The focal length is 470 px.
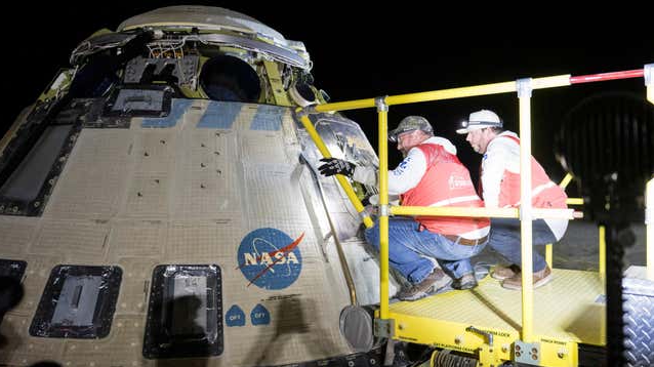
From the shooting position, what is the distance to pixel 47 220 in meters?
3.47

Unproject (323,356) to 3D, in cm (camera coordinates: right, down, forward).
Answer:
(-2, 115, 312)

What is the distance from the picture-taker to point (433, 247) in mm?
3335

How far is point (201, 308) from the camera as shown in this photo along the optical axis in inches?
122

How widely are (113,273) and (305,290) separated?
4.32 ft

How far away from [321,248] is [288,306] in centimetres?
60

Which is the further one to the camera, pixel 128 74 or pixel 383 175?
pixel 128 74

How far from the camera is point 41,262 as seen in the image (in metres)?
3.23

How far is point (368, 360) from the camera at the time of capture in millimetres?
3160

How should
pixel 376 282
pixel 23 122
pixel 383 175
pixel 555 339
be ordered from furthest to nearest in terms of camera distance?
pixel 23 122 → pixel 376 282 → pixel 383 175 → pixel 555 339

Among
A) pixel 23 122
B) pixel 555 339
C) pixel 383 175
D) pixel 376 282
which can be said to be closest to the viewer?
pixel 555 339

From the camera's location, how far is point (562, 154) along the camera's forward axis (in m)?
1.54

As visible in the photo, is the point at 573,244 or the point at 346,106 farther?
the point at 573,244

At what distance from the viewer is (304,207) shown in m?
3.92

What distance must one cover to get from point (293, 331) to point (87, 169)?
2120 millimetres

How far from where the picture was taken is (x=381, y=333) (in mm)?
2882

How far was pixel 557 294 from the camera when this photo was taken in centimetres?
318

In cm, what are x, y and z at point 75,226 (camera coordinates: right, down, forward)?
(-183, 31, 342)

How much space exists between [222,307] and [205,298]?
130 mm

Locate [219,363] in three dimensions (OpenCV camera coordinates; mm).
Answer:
(-663, 1115, 2911)

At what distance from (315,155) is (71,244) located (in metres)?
2.14

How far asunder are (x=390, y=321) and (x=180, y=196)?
1.85m

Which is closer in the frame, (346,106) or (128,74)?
(346,106)
